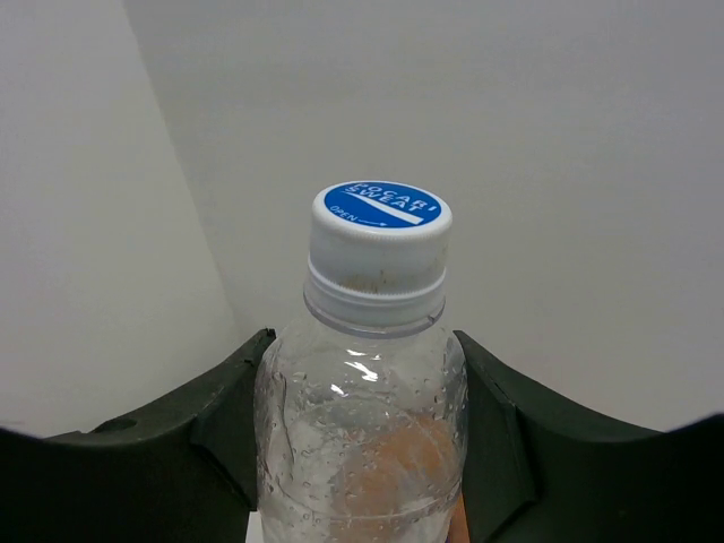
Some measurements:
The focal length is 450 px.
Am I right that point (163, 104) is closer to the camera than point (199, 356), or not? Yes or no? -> Yes
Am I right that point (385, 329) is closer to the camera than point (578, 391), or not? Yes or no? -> Yes
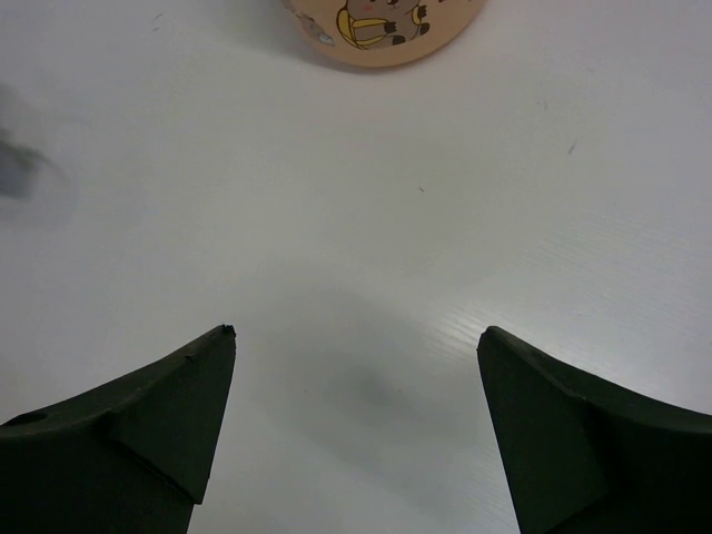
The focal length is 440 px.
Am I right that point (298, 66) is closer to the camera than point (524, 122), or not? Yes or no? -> No
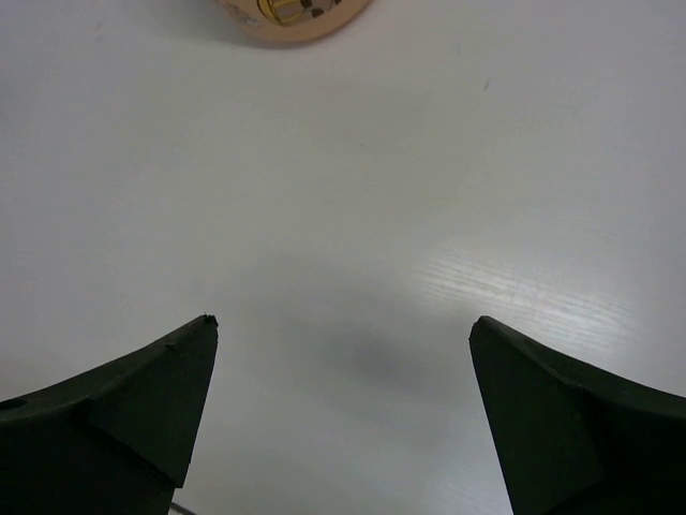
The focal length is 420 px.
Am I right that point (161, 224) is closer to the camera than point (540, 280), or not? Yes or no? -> No
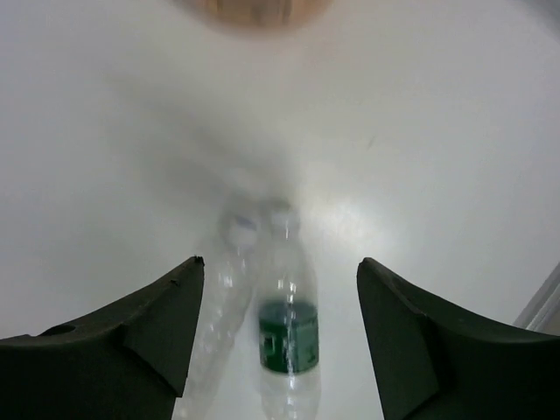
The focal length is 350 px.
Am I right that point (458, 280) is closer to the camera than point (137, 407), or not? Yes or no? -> No
